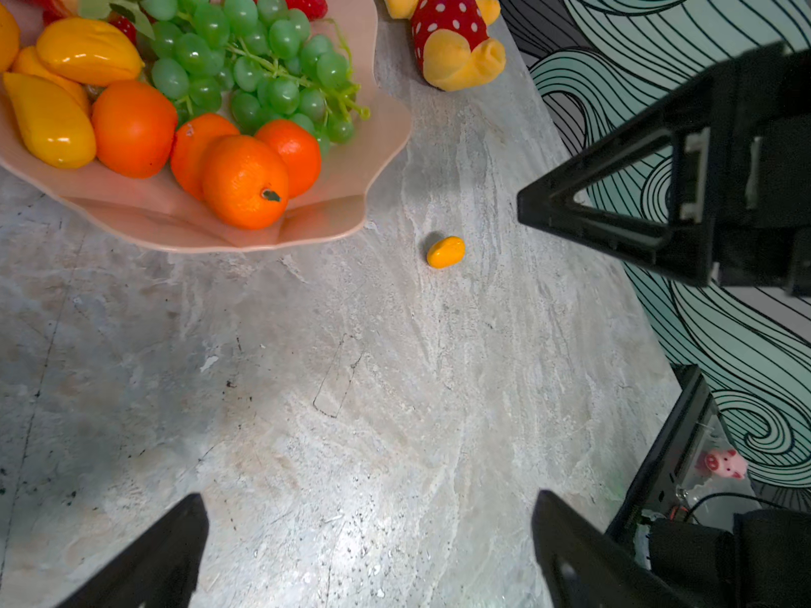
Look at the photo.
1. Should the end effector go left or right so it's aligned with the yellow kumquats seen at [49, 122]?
Left, judging by the image.
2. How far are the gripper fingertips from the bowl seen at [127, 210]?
16.0cm.
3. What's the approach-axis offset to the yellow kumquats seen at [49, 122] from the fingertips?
Close to 9.8cm.
